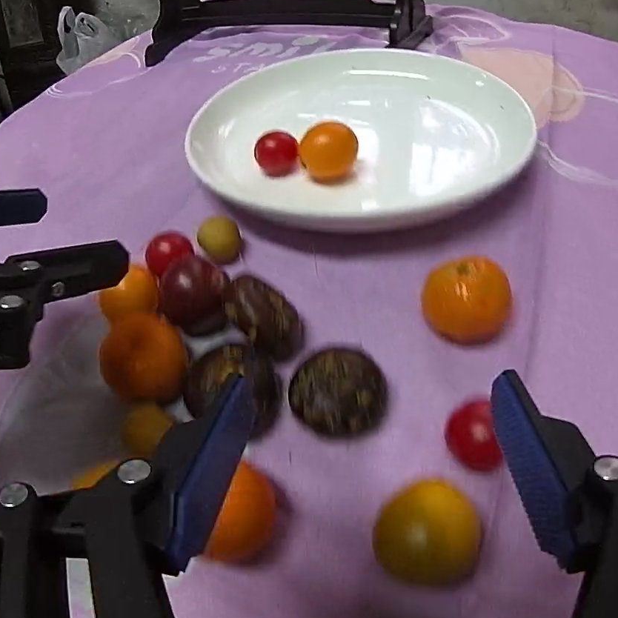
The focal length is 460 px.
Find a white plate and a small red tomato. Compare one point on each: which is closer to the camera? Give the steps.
White plate: pixel (456, 203), depth ≈ 23.8 cm
Small red tomato: pixel (276, 153), depth ≈ 29.1 cm
Compare the depths: 23.8 < 29.1
Closer: white plate
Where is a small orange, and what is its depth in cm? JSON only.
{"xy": [327, 149], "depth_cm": 28.0}
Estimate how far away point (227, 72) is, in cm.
43.6
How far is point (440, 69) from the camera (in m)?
0.383
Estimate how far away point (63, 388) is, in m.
0.199
